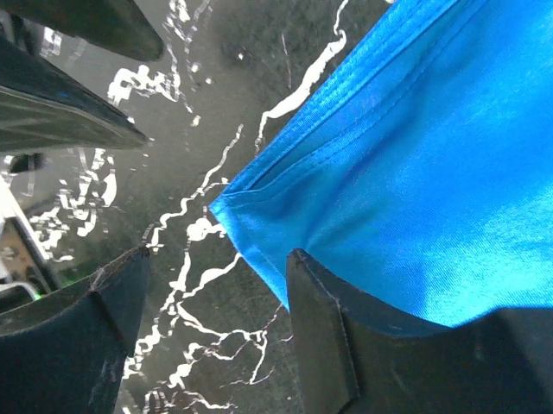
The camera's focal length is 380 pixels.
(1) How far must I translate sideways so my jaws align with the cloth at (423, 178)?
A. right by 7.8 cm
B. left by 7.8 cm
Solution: A. right by 7.8 cm
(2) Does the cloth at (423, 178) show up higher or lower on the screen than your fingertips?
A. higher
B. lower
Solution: A. higher
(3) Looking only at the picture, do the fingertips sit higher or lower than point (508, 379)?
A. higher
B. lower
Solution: A. higher
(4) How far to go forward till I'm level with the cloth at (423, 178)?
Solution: 1.4 cm
